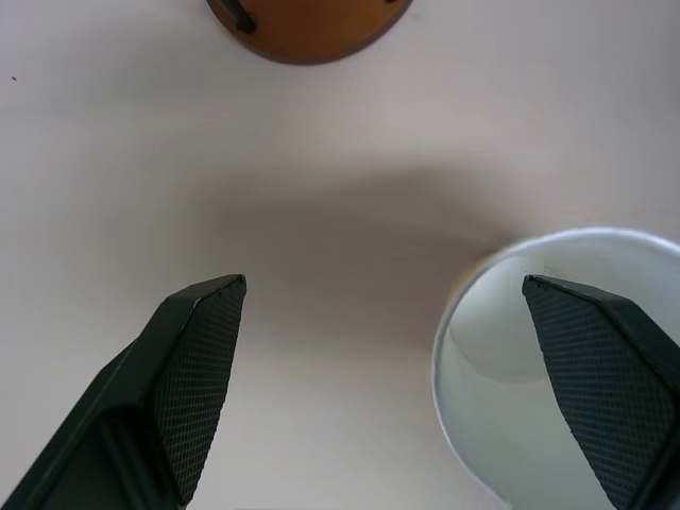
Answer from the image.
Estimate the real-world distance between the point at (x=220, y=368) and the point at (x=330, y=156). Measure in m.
0.139 metres
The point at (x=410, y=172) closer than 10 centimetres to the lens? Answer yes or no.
No
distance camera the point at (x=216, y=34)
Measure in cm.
20.8 centimetres
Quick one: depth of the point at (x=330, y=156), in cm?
20.4 centimetres
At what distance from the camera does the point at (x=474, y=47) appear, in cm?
18.9 centimetres
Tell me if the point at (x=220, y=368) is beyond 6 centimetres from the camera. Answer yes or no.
Yes
